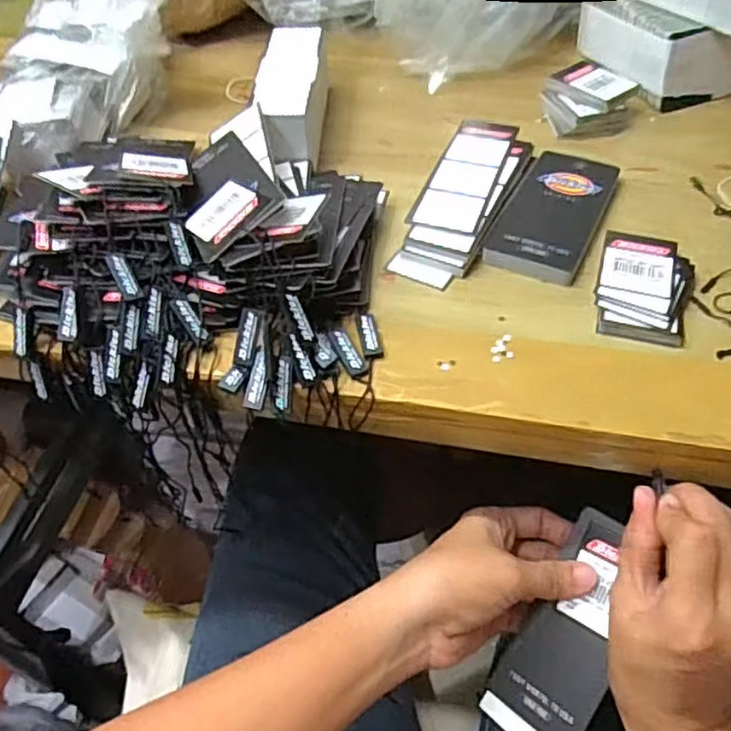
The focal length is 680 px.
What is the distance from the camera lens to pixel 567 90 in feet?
1.51

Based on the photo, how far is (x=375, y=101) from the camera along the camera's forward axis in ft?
1.64

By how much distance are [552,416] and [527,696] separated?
0.15 metres

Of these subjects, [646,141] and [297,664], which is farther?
[646,141]

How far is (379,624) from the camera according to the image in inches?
11.98

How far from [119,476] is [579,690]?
778 mm

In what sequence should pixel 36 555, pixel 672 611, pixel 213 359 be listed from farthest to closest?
pixel 36 555, pixel 213 359, pixel 672 611

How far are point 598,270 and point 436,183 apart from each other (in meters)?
0.11

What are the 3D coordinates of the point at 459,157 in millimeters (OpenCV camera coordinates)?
(59, -129, 420)

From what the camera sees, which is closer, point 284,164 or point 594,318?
point 594,318

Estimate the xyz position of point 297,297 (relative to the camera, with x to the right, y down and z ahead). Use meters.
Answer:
(-0.032, -0.032, 0.317)

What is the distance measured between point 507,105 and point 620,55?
0.289ft

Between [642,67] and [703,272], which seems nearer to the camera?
[703,272]

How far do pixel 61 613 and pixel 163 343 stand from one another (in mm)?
967

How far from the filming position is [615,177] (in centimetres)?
41.3

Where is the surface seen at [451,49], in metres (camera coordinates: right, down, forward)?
(0.062, -0.229, 0.491)

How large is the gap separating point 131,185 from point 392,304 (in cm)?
15.1

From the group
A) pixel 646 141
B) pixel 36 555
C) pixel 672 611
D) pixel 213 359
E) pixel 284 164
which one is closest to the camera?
pixel 672 611

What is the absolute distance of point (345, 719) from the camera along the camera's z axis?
30.2 centimetres

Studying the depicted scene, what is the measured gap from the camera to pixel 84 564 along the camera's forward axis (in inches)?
44.59

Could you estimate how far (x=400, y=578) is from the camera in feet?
1.04

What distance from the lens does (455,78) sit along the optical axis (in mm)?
524

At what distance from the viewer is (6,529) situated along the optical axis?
33.82 inches
